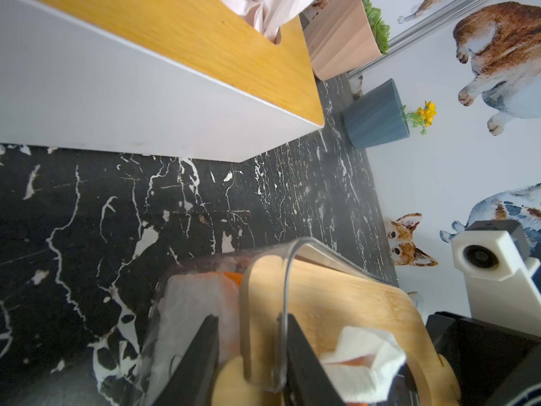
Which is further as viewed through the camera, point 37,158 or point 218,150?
point 218,150

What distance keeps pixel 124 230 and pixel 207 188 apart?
0.255 feet

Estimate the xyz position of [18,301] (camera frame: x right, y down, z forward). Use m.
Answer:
(-0.117, 0.043, 0.095)

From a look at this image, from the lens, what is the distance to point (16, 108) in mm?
80

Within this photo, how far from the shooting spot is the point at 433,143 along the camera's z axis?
68.4 centimetres

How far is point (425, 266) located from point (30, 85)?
0.841 m

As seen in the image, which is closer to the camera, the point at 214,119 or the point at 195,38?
the point at 195,38

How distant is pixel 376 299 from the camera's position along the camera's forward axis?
0.581 feet

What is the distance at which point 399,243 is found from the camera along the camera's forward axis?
734 millimetres

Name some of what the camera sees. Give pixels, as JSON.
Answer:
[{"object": "clear tissue box", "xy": [286, 281]}]

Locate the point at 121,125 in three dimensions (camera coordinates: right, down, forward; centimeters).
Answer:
(-7.8, -3.8, 11.1)

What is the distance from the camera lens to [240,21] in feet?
0.398

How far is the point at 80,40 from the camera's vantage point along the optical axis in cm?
6.1

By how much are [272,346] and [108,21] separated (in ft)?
0.375

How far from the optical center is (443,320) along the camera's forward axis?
0.805 ft

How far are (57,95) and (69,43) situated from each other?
3.1cm

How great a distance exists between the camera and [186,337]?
0.391ft
